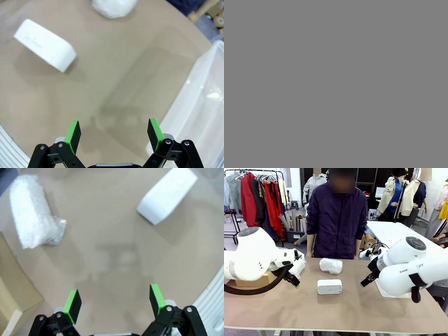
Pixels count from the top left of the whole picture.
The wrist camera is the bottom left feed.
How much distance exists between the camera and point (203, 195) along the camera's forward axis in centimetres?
24.6

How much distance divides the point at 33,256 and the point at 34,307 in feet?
0.38

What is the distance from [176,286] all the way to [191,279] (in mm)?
41

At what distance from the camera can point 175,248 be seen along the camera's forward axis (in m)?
0.25

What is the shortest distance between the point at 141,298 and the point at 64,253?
0.606 ft

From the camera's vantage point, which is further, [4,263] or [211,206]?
[211,206]

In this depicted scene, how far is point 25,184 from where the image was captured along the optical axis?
18.1 centimetres

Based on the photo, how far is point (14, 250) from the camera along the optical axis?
25.8cm

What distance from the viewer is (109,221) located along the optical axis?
25.2 centimetres

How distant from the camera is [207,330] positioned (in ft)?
1.23

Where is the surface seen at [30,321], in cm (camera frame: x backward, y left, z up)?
(-25.2, 22.0, -17.9)

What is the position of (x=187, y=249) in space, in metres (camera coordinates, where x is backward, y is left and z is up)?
(-0.247, -0.163, 0.010)

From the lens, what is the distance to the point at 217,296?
373mm

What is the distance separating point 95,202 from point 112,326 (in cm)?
27.0

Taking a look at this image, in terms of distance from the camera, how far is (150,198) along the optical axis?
182 millimetres
